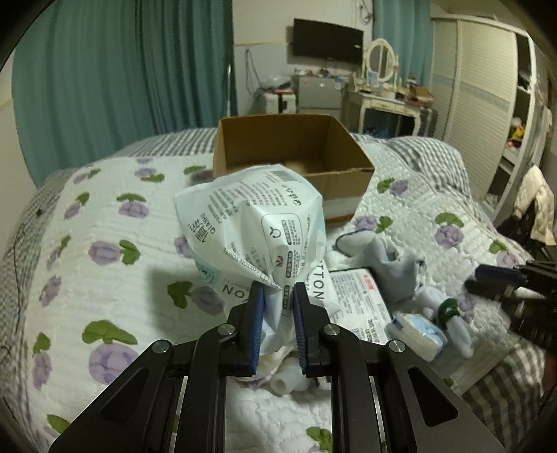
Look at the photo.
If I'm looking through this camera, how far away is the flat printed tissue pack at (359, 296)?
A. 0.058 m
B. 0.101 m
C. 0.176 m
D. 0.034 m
C. 0.176 m
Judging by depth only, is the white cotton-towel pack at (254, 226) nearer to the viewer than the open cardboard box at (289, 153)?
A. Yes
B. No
A. Yes
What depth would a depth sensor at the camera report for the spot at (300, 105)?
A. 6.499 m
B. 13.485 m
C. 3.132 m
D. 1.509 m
D. 1.509 m
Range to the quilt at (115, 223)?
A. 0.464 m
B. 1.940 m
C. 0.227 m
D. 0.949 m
C. 0.227 m
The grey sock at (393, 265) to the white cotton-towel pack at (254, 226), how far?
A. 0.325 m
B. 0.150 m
B. 0.150 m
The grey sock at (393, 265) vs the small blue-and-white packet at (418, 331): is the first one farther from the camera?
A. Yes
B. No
A. Yes
